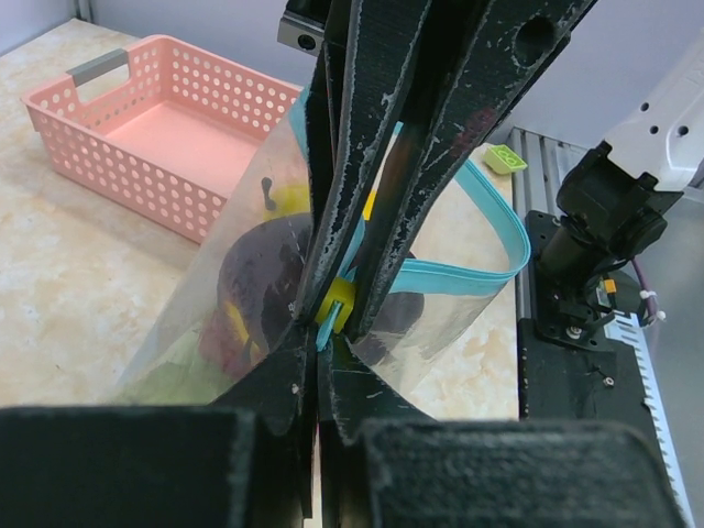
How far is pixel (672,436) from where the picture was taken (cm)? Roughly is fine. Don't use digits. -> forty-three centimetres
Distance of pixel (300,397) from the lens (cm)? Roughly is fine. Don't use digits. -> eight centimetres
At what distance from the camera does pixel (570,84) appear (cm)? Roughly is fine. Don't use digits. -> seventy-one centimetres
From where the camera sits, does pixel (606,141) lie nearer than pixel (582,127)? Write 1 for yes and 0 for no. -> 1
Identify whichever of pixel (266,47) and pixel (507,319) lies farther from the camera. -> pixel (266,47)
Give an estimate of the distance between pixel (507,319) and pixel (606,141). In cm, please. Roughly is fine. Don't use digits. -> nineteen centimetres
